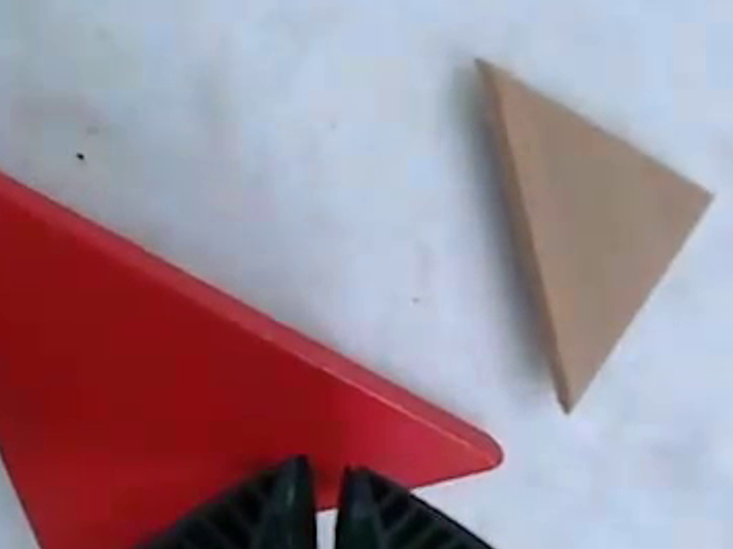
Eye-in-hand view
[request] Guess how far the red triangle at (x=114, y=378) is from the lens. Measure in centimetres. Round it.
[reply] It's about 12 centimetres away.
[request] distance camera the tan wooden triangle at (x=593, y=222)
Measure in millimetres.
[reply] Looks like 117 millimetres.
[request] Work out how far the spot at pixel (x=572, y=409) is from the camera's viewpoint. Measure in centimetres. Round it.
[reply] It's about 12 centimetres away.
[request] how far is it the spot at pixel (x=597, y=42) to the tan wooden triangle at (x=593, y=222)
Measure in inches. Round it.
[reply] approx 1 inch
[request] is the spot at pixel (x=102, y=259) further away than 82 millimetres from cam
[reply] yes
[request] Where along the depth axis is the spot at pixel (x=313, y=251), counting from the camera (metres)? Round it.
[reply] I'd estimate 0.13 metres.
